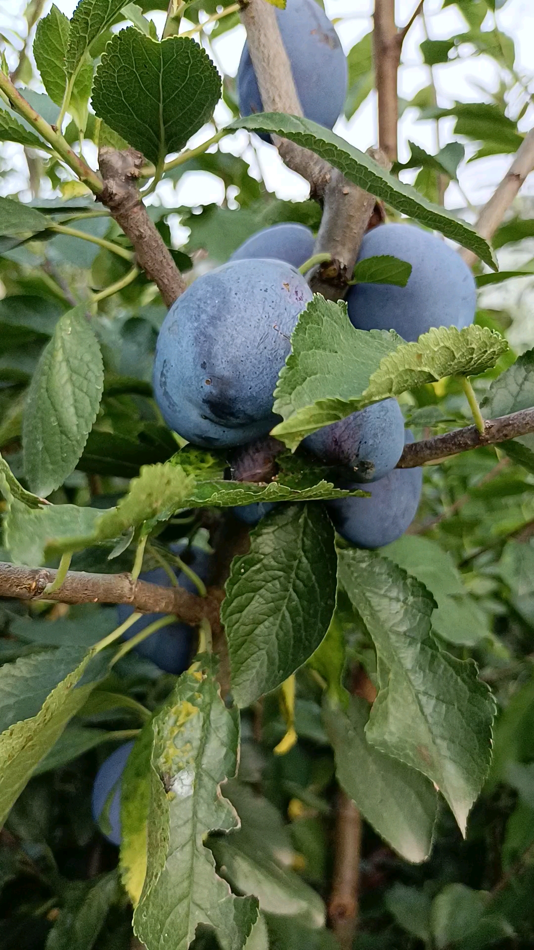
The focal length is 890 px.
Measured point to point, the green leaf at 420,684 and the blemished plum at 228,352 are 9.2 centimetres apart.
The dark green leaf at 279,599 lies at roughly 21.7 centimetres from the camera.
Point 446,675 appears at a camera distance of 21.7 centimetres.
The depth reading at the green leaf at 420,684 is 21.5 centimetres.
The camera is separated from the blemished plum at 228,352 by 19.3 centimetres.
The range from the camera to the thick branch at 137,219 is 19.6 centimetres.
